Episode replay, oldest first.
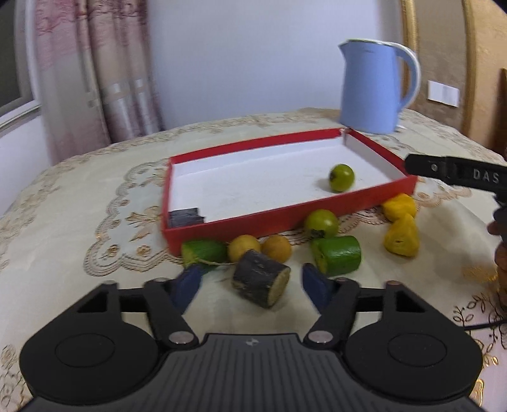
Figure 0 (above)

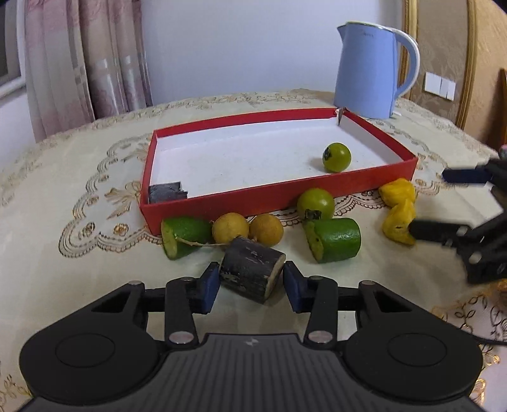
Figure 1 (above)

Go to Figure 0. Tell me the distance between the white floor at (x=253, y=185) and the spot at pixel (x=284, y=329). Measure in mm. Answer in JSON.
{"result_mm": 204}
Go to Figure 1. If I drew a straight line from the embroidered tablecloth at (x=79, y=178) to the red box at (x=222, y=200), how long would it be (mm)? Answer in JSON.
{"result_mm": 260}
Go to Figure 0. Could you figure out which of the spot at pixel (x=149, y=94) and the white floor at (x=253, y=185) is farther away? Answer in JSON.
{"result": "spot at pixel (x=149, y=94)"}
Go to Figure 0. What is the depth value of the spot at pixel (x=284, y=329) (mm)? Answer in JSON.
{"result_mm": 155}
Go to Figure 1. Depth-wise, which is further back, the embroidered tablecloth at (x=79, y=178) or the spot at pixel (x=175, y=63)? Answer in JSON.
{"result": "spot at pixel (x=175, y=63)"}
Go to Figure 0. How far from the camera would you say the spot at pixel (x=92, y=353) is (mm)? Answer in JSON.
{"result_mm": 46}
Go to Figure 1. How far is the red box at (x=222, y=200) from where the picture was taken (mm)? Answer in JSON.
{"result_mm": 191}
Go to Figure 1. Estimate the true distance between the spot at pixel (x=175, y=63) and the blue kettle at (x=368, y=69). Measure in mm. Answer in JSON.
{"result_mm": 1040}
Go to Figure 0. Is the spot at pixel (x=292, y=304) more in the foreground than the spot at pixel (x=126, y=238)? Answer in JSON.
{"result": true}
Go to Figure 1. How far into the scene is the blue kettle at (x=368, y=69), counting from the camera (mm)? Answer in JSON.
{"result_mm": 411}
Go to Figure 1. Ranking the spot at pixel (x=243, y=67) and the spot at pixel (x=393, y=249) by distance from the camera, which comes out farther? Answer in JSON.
{"result": "spot at pixel (x=243, y=67)"}
